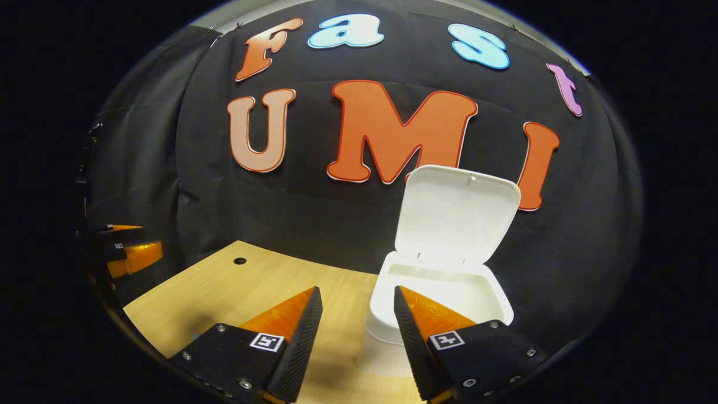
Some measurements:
Prompt: distance camera the point at column 254, row 133
[inches] Leave out the unit.
Response: 20.1

Prompt: Less than 8 in between the lens and the point at column 265, row 93? True or false?
Response: False

Prompt: Please tell me whether the point at column 352, row 140 or the point at column 437, row 209 is farther from the camera.
Response: point at column 352, row 140

Prompt: What's the as-the-crow-flies distance from the point at column 254, row 133 to the point at column 437, row 209? [inches] Leave out the unit.
Response: 22.6

Prompt: For the log: distance between the point at column 368, row 70 and the point at column 265, row 93? [inches] Leave out the unit.
Response: 12.6

Prompt: Let me know the depth of the point at column 502, row 279. [inches] Leave out the unit.
Response: 19.2

Prompt: Which one's nearer, the point at column 368, row 70 or the point at column 418, row 281?
Response: point at column 418, row 281

